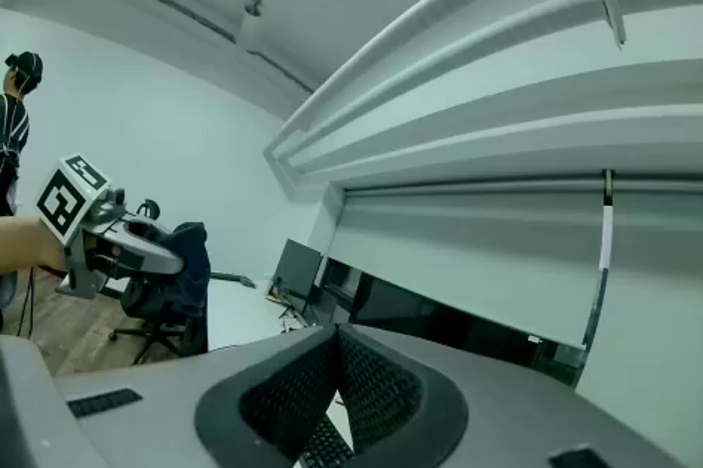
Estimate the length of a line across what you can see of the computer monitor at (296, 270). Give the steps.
True size: about 39.3 cm
Edge pixels: (287, 301), (305, 246)
Size in pixels = sqrt((305 - 287)^2 + (301 - 246)^2) = 58 px
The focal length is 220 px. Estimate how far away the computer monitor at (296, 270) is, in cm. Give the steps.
Depth = focal length * true size / size in pixels = 220 * 39.3 / 58 = 149.1 cm
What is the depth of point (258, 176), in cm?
238.4
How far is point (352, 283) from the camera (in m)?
1.775
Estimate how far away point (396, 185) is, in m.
1.469
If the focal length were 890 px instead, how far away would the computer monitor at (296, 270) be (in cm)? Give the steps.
Depth = focal length * true size / size in pixels = 890 * 39.3 / 58 = 603.1 cm
